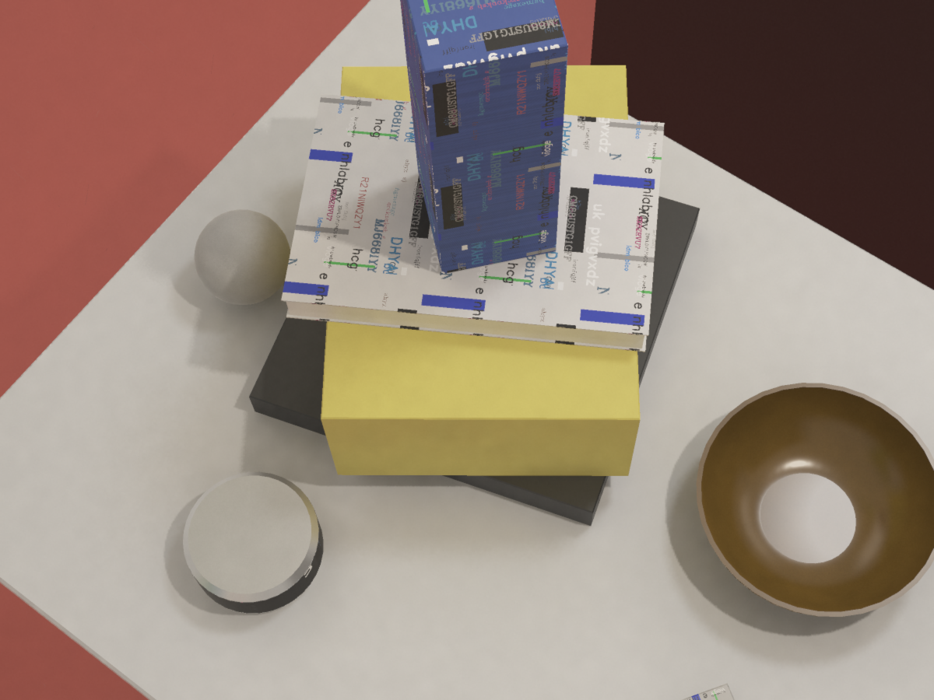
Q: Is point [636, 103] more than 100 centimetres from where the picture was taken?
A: Yes.
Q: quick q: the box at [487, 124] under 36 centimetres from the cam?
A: No.
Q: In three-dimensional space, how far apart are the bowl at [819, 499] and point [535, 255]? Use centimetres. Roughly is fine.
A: 25
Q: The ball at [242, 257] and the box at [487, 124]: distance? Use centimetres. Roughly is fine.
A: 29
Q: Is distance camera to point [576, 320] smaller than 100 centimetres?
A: Yes.
